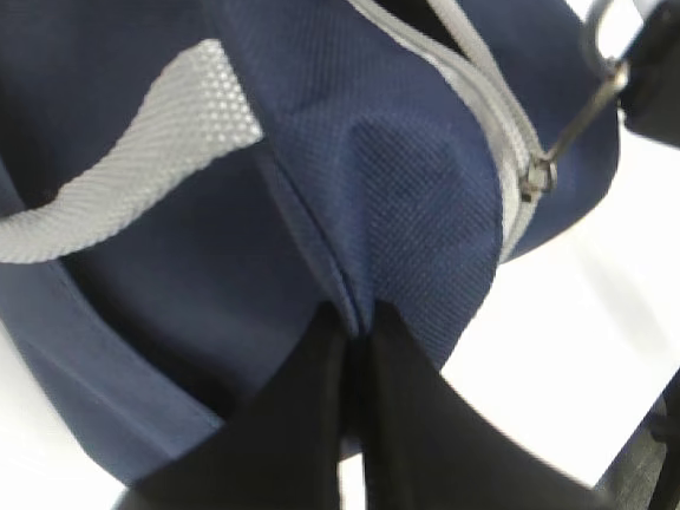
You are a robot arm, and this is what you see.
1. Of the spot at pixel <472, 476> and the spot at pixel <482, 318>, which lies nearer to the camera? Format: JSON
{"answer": "spot at pixel <472, 476>"}
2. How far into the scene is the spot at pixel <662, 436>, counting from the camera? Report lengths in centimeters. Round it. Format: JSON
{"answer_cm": 155}
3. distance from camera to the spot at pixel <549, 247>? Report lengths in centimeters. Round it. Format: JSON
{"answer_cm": 46}
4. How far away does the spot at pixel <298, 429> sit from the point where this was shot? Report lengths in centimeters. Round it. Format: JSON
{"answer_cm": 7}
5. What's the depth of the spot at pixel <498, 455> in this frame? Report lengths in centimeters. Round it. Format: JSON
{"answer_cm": 7}
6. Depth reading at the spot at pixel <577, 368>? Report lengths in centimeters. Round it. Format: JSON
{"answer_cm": 44}
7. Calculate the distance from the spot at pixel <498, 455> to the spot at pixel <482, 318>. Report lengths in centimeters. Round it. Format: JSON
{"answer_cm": 35}
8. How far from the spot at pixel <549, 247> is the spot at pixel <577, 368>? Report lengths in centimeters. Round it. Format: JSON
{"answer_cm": 9}
